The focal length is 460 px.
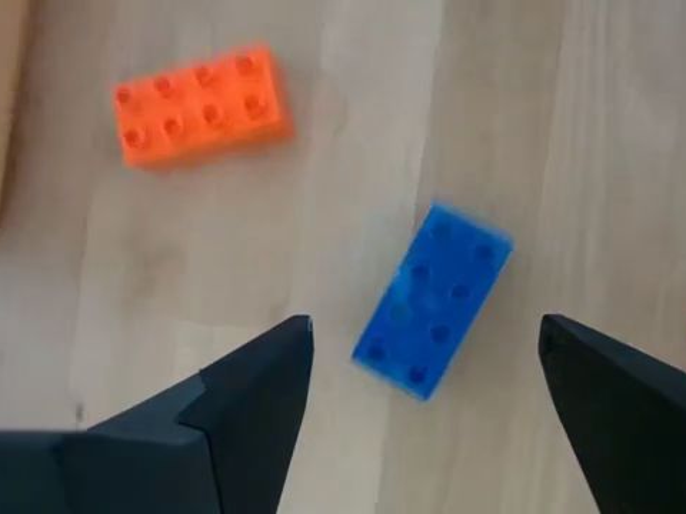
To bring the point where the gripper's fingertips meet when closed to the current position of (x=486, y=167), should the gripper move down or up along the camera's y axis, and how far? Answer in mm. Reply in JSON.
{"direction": "up", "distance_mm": 54}

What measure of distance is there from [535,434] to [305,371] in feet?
0.37

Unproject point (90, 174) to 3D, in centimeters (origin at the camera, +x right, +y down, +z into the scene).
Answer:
(-10.6, -3.5, 20.6)

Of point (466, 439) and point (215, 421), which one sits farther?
point (466, 439)

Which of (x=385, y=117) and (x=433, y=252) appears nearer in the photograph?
(x=433, y=252)

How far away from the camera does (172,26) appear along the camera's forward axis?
0.20m

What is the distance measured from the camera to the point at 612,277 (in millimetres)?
159

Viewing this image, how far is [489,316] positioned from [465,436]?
0.05 meters

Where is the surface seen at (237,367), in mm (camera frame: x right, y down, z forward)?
(-17, 19, 80)

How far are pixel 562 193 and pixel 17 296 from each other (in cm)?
22.8

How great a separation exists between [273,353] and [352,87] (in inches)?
5.12

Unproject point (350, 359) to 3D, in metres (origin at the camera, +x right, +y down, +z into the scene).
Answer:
(0.003, 0.040, 0.180)

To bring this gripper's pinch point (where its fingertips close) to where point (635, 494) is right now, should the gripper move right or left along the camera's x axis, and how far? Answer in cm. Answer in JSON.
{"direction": "right", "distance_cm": 2.6}

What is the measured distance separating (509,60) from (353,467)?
167mm

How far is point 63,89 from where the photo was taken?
212 millimetres

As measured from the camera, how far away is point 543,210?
0.542 ft

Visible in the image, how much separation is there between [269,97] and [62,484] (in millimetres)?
154

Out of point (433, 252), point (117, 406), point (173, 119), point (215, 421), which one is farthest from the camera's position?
point (117, 406)

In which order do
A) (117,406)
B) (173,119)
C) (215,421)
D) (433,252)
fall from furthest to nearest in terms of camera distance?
1. (117,406)
2. (173,119)
3. (433,252)
4. (215,421)

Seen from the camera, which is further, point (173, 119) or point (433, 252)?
point (173, 119)

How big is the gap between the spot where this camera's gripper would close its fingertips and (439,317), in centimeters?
4.6

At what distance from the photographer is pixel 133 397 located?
19.9 cm

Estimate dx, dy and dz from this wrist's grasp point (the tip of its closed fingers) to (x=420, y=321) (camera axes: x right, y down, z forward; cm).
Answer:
(0.5, 0.2, 4.6)

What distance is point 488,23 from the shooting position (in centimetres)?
17.2

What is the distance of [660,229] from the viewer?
6.14 inches

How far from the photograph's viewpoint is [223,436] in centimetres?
6.3

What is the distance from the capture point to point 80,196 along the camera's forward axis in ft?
0.68
